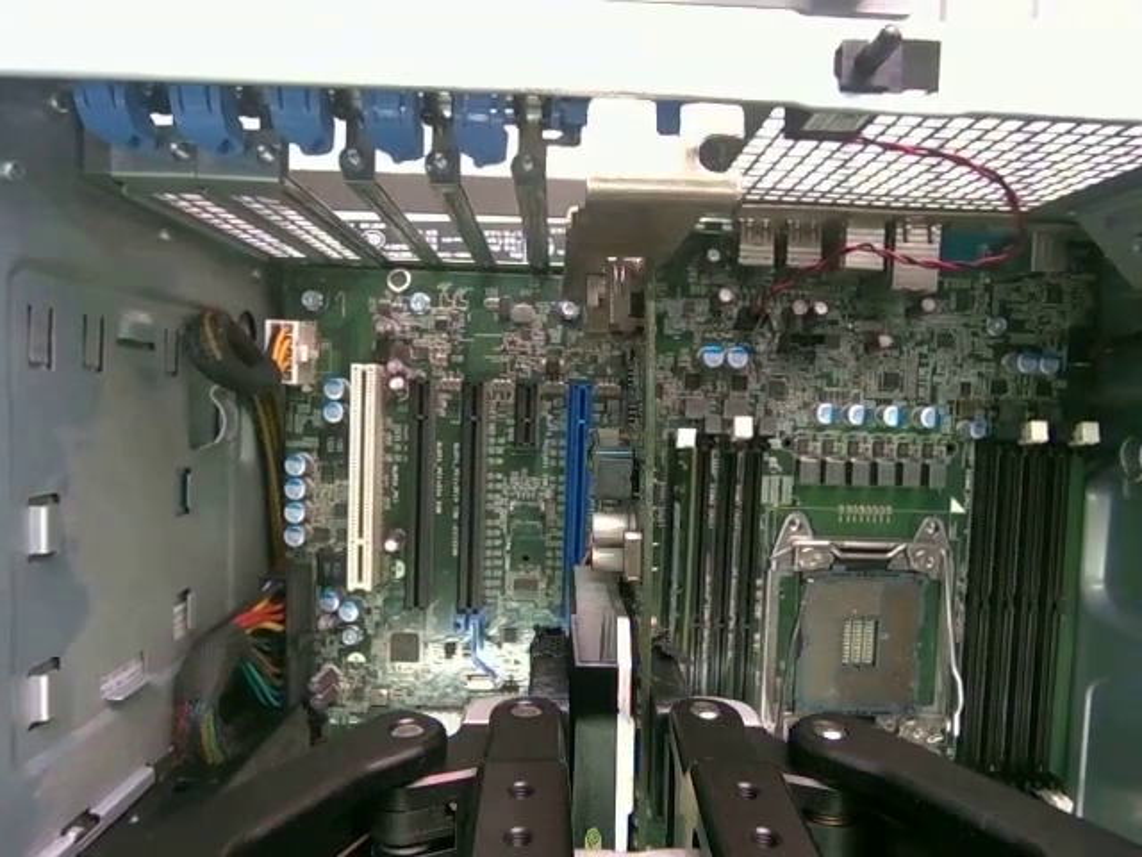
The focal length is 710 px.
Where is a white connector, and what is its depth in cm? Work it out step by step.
Location: (364, 474)
Opposite edges: (364, 590), (367, 365)
Size in the image = √((367 − 364)² + (590 − 365)²) = 225 px
True size ≈ 8.4 cm
Depth = focal length × true size ÷ size in the image = 710 × 8.4 ÷ 225 = 26.5 cm
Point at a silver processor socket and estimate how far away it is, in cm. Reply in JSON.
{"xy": [864, 616], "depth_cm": 28.0}
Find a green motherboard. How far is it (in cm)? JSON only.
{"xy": [507, 534], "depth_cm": 27.7}
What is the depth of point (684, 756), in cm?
9.2
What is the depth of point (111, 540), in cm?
18.2
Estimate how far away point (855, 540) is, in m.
0.28
